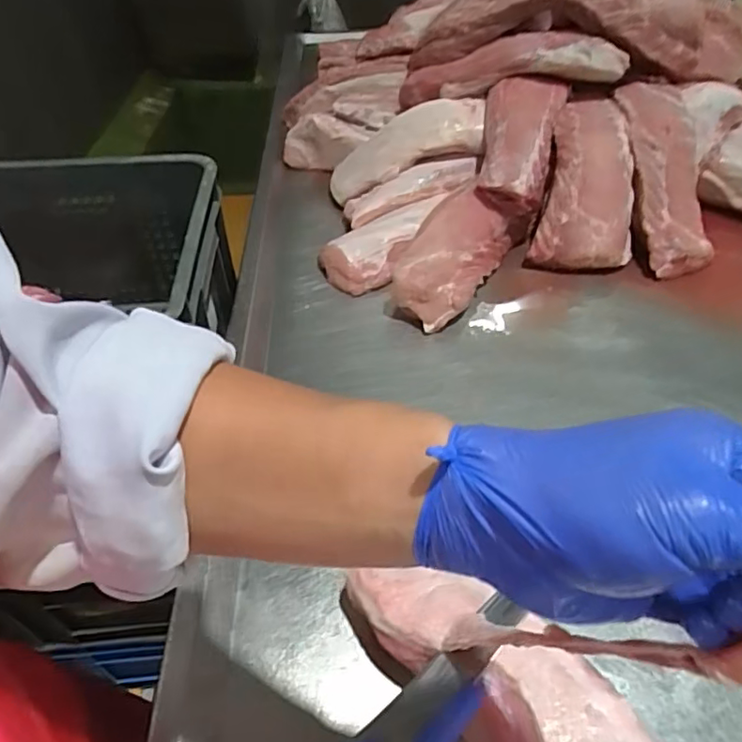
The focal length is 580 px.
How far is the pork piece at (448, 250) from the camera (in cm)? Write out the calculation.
Edges: (489, 200), (403, 312)
True size ≈ 20.9 cm
Apparent size = √((489 − 403)² + (312 − 200)²) = 141 px
Depth = focal length × true size ÷ apparent size = 580 × 20.9 ÷ 141 = 86.0 cm
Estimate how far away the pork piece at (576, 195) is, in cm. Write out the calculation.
Edges: (584, 99), (578, 269)
True size ≈ 27.1 cm
Apparent size = √((584 − 578)² + (269 − 99)²) = 170 px
Depth = focal length × true size ÷ apparent size = 580 × 27.1 ÷ 170 = 92.5 cm
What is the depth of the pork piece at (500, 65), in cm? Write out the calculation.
Edges: (401, 86), (630, 57)
True size ≈ 38.6 cm
Apparent size = √((630 − 401)² + (86 − 57)²) = 231 px
Depth = focal length × true size ÷ apparent size = 580 × 38.6 ÷ 231 = 96.9 cm
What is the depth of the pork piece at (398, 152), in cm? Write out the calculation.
Edges: (332, 174), (484, 116)
True size ≈ 28.1 cm
Apparent size = √((484 − 332)² + (174 − 116)²) = 163 px
Depth = focal length × true size ÷ apparent size = 580 × 28.1 ÷ 163 = 100.0 cm
